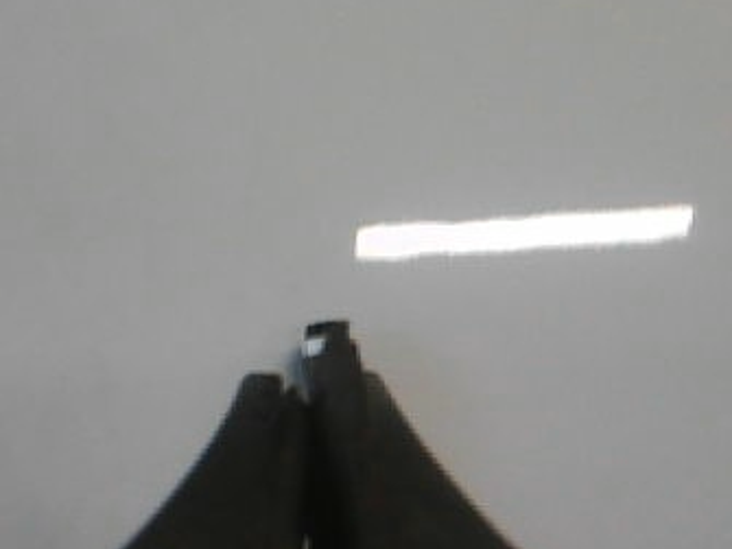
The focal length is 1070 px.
Query: Quick check: how far is the spot at pixel <444, 386> from the spot at pixel <630, 103>, in cm?
Result: around 14.5 cm
Query: Quick check: how far is the spot at pixel <687, 248> from the spot at pixel <208, 497>, in cm?
Result: around 40.0 cm
Query: Quick check: how far is the spot at pixel <298, 211> from the spot at pixel <184, 298>, in cm?
Result: around 6.1 cm
Query: Need depth of the spot at pixel <687, 248> from the camera. I need it in cm.
Result: around 46.2 cm
Query: Does the spot at pixel <630, 103> fall at a range of less than 26 cm from the camera?
Result: no
Query: I want to know how far the spot at pixel <444, 386> is from the camera. I need it in cm.
Result: around 45.4 cm
Query: The spot at pixel <298, 211> is how far from the camera, in cm?
Result: around 45.5 cm
Query: Distance of the spot at pixel <184, 298> from the lens, in cm?
Result: around 45.1 cm
